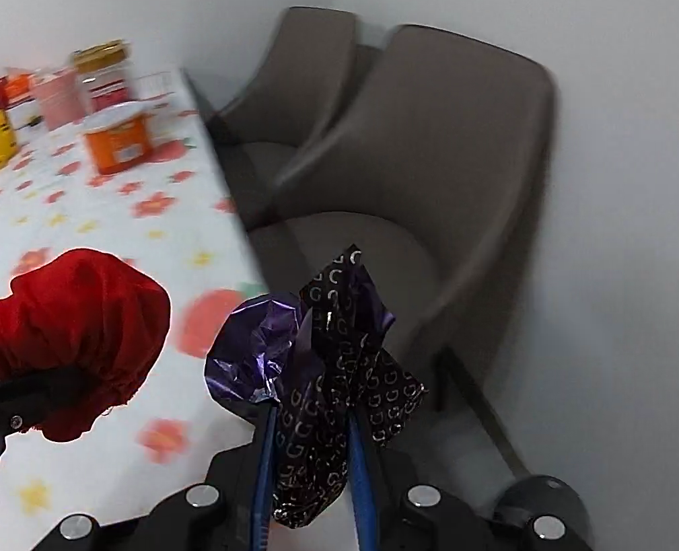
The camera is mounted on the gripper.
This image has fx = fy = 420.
shallower of the crumpled purple foil wrapper near (318, 373) and the spot at (589, 251): crumpled purple foil wrapper near (318, 373)
Distance (the crumpled purple foil wrapper near (318, 373), the spot at (142, 84)) (inches): 43
the spot at (87, 330)–the spot at (624, 241) distance (inches): 25
viewer distance to the spot at (215, 55) (inches): 42
nearest pick (the spot at (87, 330), the spot at (615, 393)): spot at (87, 330)
distance camera to the spot at (378, 198) (inches): 35
real distance the spot at (378, 198) to the spot at (215, 55) (inches): 27
